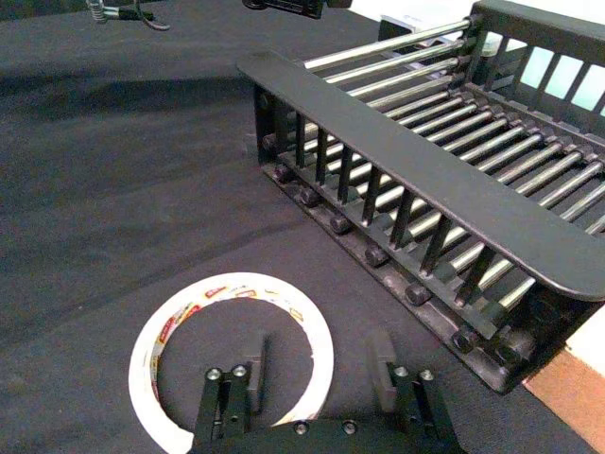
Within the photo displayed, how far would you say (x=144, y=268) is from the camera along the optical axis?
22.0 centimetres

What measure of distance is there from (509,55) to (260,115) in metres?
0.265

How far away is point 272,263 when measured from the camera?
0.733 feet

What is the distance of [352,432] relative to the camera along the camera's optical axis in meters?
0.117

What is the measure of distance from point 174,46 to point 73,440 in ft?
1.585

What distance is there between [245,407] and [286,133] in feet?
0.602

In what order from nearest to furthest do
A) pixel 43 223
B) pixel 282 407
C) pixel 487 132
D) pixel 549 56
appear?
pixel 282 407
pixel 43 223
pixel 487 132
pixel 549 56

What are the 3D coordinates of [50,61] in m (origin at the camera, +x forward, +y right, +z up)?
(0.462, -0.318, 0.215)

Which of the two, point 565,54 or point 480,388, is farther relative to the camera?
point 565,54

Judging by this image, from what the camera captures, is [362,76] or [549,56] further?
[549,56]

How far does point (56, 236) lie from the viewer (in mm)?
239

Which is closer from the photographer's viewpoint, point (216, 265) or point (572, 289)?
point (572, 289)

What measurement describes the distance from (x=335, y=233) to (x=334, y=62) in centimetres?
12.3

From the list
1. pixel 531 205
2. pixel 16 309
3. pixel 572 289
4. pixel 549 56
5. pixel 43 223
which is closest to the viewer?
pixel 572 289

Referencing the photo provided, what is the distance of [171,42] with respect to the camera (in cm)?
50.8

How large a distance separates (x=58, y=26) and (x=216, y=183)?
506 mm

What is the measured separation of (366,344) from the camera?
0.185 m

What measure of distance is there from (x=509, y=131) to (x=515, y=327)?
22.3 cm

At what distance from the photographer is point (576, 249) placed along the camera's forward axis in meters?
0.113

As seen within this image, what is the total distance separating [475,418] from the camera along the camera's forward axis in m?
0.160

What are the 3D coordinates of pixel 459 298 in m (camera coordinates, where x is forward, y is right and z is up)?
(0.174, 0.073, -0.031)

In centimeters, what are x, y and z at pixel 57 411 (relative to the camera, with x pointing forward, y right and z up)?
(16.2, -10.9, -7.9)

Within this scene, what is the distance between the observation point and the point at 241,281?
7.87 inches
